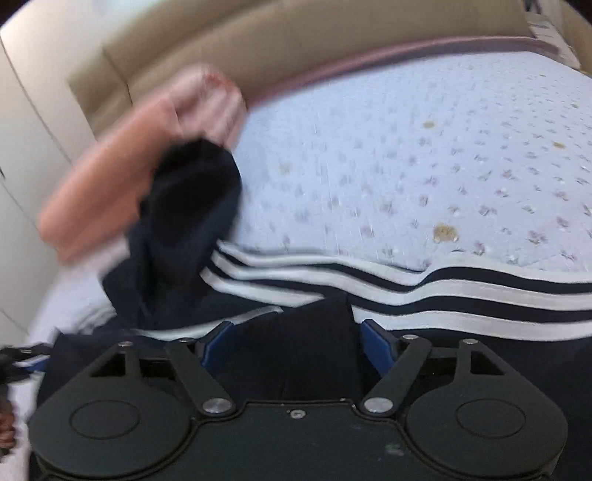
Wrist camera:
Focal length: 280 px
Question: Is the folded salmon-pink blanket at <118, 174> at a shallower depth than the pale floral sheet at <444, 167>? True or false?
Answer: false

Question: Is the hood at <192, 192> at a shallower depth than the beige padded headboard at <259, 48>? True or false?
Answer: true

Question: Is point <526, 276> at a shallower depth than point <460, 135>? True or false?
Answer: true

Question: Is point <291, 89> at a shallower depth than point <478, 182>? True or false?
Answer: false

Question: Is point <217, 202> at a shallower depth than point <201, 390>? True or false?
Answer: false

